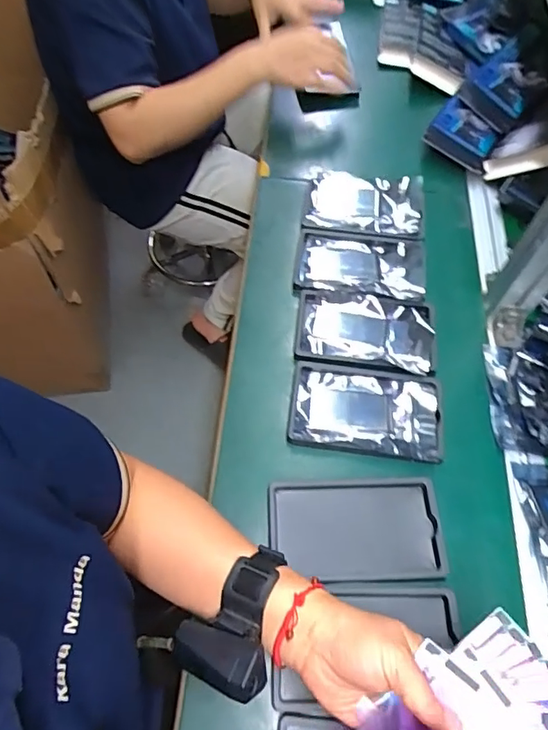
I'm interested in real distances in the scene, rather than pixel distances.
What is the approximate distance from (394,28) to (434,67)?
108mm

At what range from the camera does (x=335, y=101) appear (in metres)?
0.77

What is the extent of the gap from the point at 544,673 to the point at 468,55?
2.818ft

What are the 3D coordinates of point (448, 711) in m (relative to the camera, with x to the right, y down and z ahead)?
(0.114, 0.226, 0.317)

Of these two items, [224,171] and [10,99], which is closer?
[224,171]

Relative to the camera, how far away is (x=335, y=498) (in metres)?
0.48

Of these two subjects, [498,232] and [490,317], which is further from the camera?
[498,232]

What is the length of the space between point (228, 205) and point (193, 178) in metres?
0.08

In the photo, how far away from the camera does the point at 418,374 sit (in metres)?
0.54

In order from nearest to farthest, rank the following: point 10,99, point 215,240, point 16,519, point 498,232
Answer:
point 16,519 < point 498,232 < point 215,240 < point 10,99

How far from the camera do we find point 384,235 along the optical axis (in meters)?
0.63

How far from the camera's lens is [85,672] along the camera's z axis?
26.4 centimetres

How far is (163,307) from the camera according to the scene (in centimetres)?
142.5

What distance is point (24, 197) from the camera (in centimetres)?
78.5

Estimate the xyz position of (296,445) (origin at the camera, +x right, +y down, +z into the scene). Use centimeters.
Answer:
(2.3, 8.5, 51.4)

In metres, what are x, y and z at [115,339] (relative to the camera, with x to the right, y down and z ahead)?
(-0.430, -0.068, 1.331)

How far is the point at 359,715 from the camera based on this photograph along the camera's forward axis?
331mm

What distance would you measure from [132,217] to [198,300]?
399 mm

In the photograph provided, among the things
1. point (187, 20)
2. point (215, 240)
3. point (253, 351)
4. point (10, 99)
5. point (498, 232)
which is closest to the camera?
point (253, 351)

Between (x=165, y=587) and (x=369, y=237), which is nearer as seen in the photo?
(x=165, y=587)

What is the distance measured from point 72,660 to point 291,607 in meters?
0.15

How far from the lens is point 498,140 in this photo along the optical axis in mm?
709

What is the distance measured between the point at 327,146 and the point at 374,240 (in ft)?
0.85
